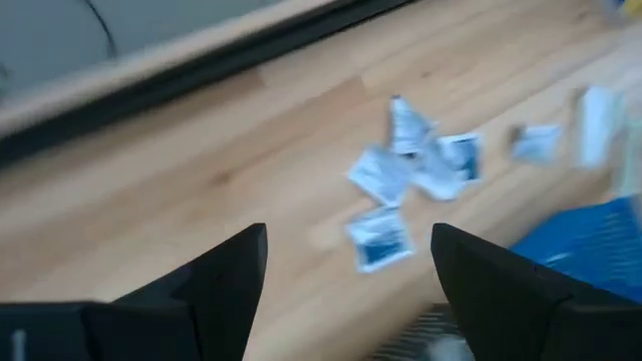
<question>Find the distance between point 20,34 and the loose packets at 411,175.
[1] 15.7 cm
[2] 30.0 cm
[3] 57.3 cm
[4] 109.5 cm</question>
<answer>[2] 30.0 cm</answer>
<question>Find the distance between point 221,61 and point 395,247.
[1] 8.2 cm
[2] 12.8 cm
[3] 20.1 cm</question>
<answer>[3] 20.1 cm</answer>
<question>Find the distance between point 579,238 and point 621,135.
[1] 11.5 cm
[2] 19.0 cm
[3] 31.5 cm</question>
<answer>[2] 19.0 cm</answer>
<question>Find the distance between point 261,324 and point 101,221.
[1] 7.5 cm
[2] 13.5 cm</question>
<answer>[2] 13.5 cm</answer>
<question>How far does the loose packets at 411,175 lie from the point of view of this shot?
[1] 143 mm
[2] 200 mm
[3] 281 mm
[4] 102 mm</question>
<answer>[3] 281 mm</answer>
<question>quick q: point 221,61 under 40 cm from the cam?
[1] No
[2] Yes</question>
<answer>[2] Yes</answer>
